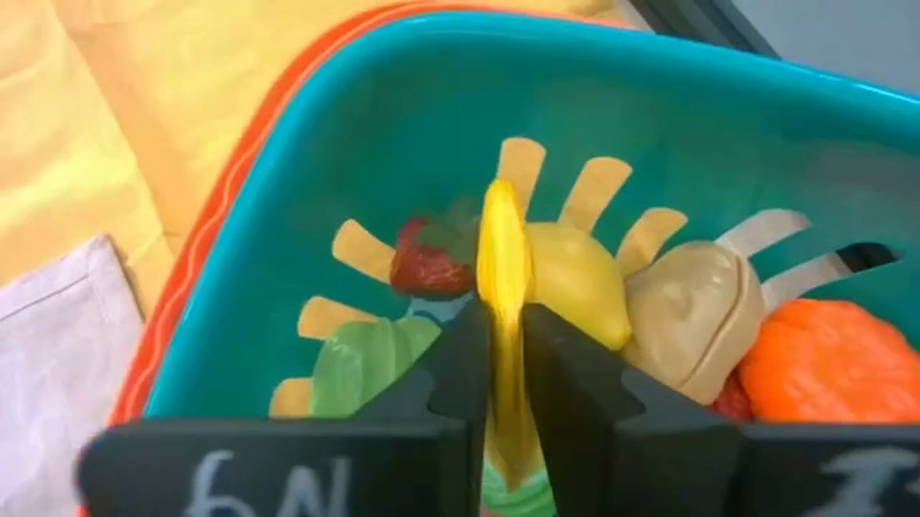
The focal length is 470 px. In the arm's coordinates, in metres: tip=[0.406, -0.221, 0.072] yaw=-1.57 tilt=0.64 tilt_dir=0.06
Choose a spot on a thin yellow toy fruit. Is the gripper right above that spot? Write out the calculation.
Thin yellow toy fruit: at (502, 273)
Where the gripper would land: (502, 335)
Gap right in the picture ≈ -0.001 m
Gap up in the picture ≈ 0.013 m
Picture right, in the arm's axes = (cos(yaw), sin(yaw)) = (cos(-1.57), sin(-1.57)) = (0.001, -1.000)
Picture up, in the arm's axes = (-sin(yaw), cos(yaw)) = (1.000, 0.001)
Move = gap right × picture right + gap up × picture up = -0.001 × (0.001, -1.000) + 0.013 × (1.000, 0.001) = (0.013, 0.001) m
Target = tip + move = (0.406, -0.221) + (0.013, 0.001) = (0.419, -0.220) m
Length of the move = √(0.013² + 0.001²) = 0.013 m
Lined up (within 0.02 m)? 0.013 < 0.02, so yes
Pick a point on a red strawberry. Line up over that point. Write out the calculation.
Red strawberry: at (429, 266)
Where the gripper would land: (502, 335)
Gap right in the picture ≈ -0.024 m
Gap up in the picture ≈ 0.030 m
Picture right, in the arm's axes = (cos(yaw), sin(yaw)) = (cos(-1.57), sin(-1.57)) = (0.001, -1.000)
Picture up, in the arm's axes = (-sin(yaw), cos(yaw)) = (1.000, 0.001)
Move = gap right × picture right + gap up × picture up = -0.024 × (0.001, -1.000) + 0.030 × (1.000, 0.001) = (0.030, 0.024) m
Target = tip + move = (0.406, -0.221) + (0.030, 0.024) = (0.436, -0.197) m
Length of the move = √(0.030² + 0.024²) = 0.038 m
Lined up already (within 0.02 m)? 0.038 ≥ 0.02, so no
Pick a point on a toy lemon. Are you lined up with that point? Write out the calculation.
Toy lemon: at (577, 280)
Where the gripper would land: (502, 335)
Gap right in the picture ≈ 0.025 m
Gap up in the picture ≈ 0.020 m
Picture right, in the arm's axes = (cos(yaw), sin(yaw)) = (cos(-1.57), sin(-1.57)) = (0.001, -1.000)
Picture up, in the arm's axes = (-sin(yaw), cos(yaw)) = (1.000, 0.001)
Move = gap right × picture right + gap up × picture up = 0.025 × (0.001, -1.000) + 0.020 × (1.000, 0.001) = (0.020, -0.025) m
Target = tip + move = (0.406, -0.221) + (0.020, -0.025) = (0.426, -0.246) m
Length of the move = √(0.020² + (-0.025)²) = 0.032 m
Lined up (within 0.02 m)? 0.032 ≥ 0.02, so no
